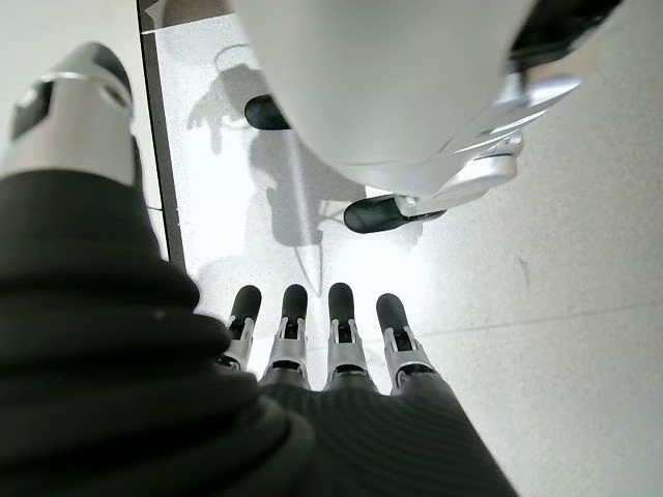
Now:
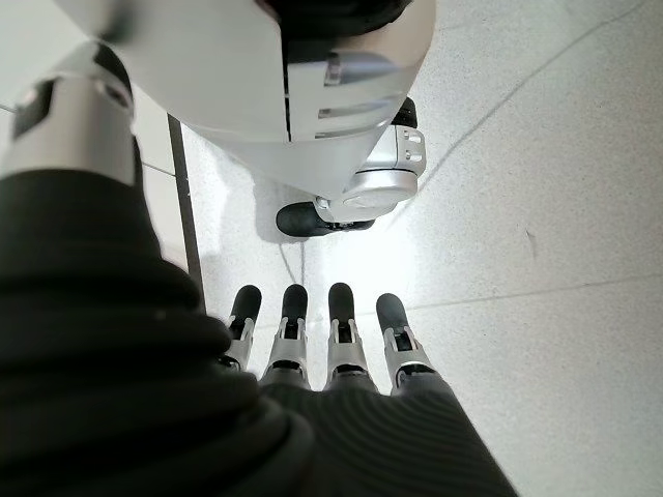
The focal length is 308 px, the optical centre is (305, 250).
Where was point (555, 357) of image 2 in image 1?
[553, 389]
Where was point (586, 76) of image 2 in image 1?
[577, 99]
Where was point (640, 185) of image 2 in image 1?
[637, 210]
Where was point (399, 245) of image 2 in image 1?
[388, 274]
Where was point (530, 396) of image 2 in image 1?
[528, 429]
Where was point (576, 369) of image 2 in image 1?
[575, 401]
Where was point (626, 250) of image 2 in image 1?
[624, 276]
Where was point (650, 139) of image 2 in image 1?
[646, 161]
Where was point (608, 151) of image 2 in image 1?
[602, 175]
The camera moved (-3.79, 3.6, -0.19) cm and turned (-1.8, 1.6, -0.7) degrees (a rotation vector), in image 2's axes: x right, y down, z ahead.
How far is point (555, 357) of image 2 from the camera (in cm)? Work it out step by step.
In image 1: (553, 389)
Lens distortion: small
Corrected for the turn = (553, 389) rotated by (1.8, -1.6, 0.7) degrees = (534, 378)
Disparity in x = 534 − 555 = -21 px
Pixels from centre = 534 − 305 = 229 px
Depth = (focal length × move right − pixels from centre × move ahead) / disparity = (308 × (-3.79) − 229 × (-0.19)) / (-21) = (-1167.32 − (-43.51)) / (-21) = -1123.81 / (-21) = 53.5 cm
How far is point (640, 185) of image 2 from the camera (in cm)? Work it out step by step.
In image 1: (637, 210)
Lens distortion: too large to triangulate
Estimated depth ≈ 52.7 cm
